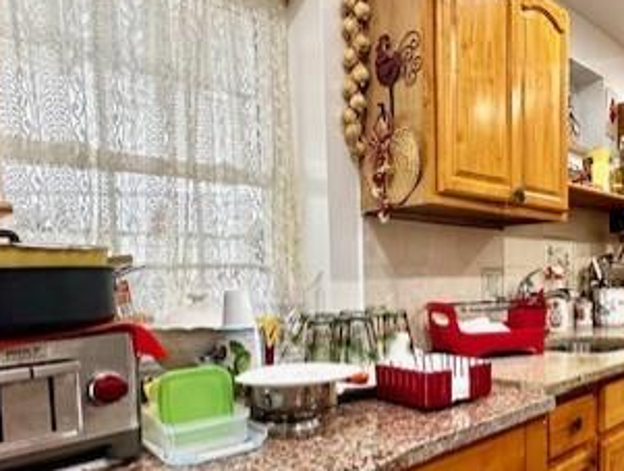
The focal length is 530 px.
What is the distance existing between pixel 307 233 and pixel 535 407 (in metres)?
0.87

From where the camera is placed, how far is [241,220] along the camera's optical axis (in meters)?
1.60

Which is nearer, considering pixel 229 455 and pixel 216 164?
pixel 229 455

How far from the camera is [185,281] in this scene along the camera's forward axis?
4.91ft

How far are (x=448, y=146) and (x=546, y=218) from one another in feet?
2.01

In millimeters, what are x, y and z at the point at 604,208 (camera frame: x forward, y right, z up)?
(2496, 1510, 149)

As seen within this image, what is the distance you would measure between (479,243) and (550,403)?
98cm

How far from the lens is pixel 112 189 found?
4.71ft

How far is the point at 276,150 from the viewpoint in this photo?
1690 mm

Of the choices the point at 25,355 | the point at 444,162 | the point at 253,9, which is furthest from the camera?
the point at 253,9

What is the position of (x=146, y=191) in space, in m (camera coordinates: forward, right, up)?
(1.48, -0.38, 0.09)

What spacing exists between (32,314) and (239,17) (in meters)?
1.13

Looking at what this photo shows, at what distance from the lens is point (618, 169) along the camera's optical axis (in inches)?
96.4

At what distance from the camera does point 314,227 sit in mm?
1651

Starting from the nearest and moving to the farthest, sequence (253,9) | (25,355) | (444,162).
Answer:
(25,355) < (444,162) < (253,9)

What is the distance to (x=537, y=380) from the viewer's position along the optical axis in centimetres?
120

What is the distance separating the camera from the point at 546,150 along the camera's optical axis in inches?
68.8

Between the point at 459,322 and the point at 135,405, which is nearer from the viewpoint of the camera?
the point at 135,405

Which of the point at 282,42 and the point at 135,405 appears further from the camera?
the point at 282,42

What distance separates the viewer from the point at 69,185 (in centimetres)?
139

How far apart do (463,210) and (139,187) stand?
870mm

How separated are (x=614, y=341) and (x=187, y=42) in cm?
173

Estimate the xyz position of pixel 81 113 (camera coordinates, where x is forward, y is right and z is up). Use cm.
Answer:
(143, -49, 26)
